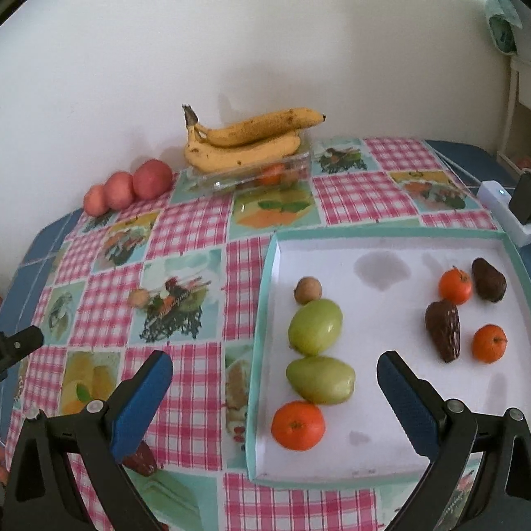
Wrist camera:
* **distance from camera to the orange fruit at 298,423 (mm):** 156
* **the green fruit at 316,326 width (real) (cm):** 4
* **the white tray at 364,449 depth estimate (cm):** 16
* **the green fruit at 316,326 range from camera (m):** 0.19
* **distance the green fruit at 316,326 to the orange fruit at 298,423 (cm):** 7
